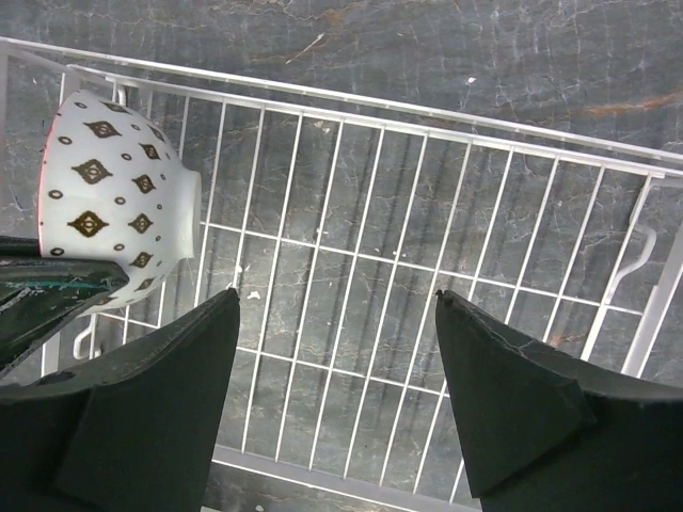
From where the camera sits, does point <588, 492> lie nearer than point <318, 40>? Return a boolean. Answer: True
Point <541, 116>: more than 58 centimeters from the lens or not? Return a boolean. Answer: False
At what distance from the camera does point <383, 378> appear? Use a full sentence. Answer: Point <383, 378> has a depth from the camera of 33.8 centimeters.
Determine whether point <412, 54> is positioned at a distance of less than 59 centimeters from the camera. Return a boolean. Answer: True
